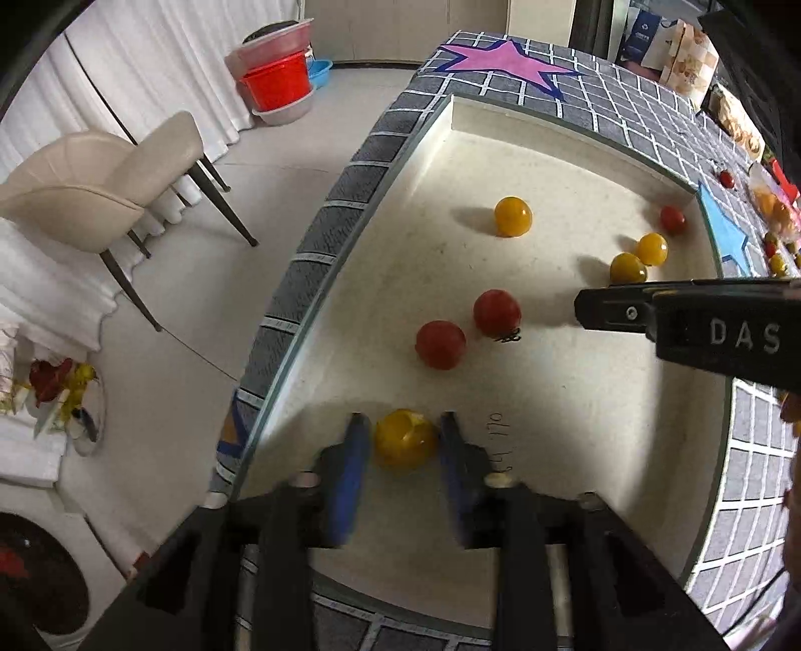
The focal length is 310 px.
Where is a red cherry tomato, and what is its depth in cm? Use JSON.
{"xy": [440, 346], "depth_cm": 12.3}
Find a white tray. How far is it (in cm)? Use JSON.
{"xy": [574, 410], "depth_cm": 12.6}
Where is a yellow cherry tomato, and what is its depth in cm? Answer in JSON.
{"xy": [513, 213], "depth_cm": 14.4}
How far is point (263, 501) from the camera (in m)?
0.074
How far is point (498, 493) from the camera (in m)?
0.071
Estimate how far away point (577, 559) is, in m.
0.049
